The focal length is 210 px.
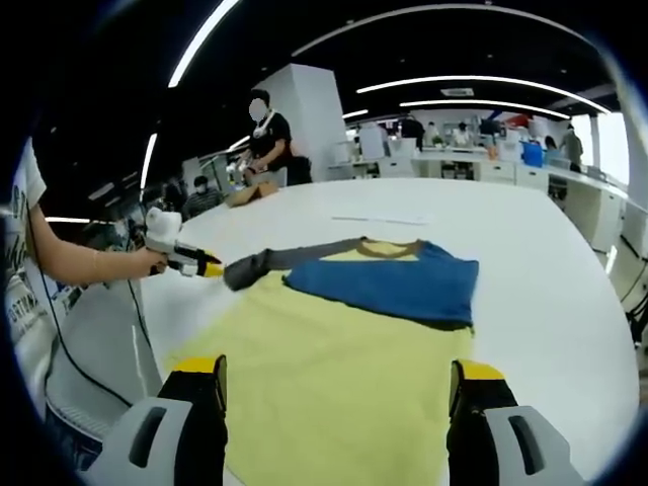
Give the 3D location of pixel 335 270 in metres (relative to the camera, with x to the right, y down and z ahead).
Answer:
(0.002, 0.017, 0.341)

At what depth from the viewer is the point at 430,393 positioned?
0.142m

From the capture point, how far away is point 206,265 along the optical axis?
1.215 ft

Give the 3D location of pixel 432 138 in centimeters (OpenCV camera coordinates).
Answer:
(251.5, -311.8, 445.2)

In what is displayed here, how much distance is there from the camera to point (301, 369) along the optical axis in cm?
19.7

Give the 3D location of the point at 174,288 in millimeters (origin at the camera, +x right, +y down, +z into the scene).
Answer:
(-407, 71, 435)

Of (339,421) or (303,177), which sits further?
(303,177)

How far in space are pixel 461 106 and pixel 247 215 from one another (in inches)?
242.73

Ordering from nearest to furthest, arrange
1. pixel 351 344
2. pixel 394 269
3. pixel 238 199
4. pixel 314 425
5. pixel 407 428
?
pixel 407 428
pixel 314 425
pixel 351 344
pixel 394 269
pixel 238 199

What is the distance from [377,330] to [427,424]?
11.8cm

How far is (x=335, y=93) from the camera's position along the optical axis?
305.4 cm

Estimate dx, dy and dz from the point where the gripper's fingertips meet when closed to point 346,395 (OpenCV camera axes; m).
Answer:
(0.000, 0.064, 0.035)

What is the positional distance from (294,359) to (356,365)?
0.223ft

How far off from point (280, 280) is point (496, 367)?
329mm

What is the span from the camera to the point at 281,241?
54.7cm

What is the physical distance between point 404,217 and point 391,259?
228mm

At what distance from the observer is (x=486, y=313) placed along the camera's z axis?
0.210 metres

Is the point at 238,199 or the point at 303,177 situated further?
the point at 303,177

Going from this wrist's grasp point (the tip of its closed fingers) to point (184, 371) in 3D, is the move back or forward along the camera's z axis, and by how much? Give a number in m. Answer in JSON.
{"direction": "back", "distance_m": 0.053}

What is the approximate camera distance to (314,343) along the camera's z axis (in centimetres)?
22.2

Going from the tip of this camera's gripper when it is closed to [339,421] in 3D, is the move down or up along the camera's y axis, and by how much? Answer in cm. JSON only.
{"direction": "down", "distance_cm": 7.8}

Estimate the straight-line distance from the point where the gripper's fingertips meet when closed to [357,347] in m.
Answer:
0.084

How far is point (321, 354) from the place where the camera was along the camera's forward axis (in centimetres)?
20.7

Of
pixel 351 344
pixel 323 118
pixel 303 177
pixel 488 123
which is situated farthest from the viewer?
pixel 488 123

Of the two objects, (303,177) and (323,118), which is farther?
(323,118)

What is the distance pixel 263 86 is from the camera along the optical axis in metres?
2.576

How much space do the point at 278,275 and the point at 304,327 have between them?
0.147 metres
